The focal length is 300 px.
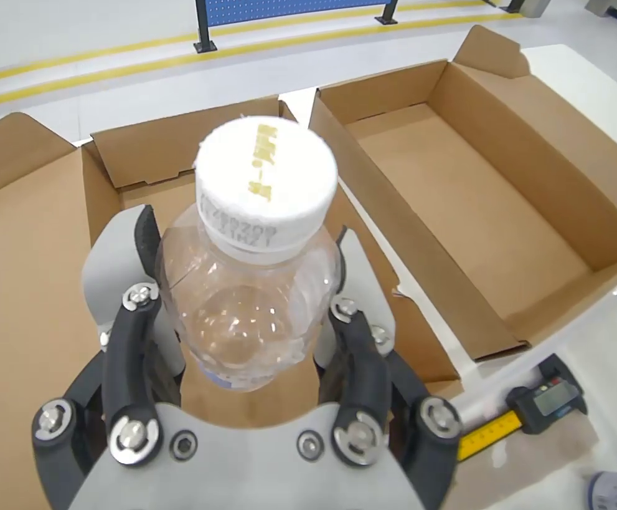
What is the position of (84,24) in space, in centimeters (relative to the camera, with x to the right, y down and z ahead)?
(-128.1, -134.4, 139.7)

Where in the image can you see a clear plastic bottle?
[253, 315]

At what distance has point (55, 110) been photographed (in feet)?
4.442

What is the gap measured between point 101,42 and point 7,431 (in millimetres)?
2235

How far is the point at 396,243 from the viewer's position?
32.8cm

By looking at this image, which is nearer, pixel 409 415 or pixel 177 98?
pixel 409 415

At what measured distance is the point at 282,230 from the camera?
0.073m

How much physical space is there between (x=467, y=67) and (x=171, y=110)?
4.948 feet

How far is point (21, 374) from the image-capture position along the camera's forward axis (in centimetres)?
17.6

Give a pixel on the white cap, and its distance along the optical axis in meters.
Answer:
(263, 184), 0.073 meters

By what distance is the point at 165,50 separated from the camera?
173.6 centimetres

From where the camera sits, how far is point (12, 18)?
3.867 feet

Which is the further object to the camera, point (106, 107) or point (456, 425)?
point (106, 107)

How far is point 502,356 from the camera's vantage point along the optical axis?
269 mm

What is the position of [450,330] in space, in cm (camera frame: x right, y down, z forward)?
(13.2, 7.0, 30.5)

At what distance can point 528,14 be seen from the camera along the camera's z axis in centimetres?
298.5

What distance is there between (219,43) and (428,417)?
7.840ft

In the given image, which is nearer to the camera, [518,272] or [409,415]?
[409,415]

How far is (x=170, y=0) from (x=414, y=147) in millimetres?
2019
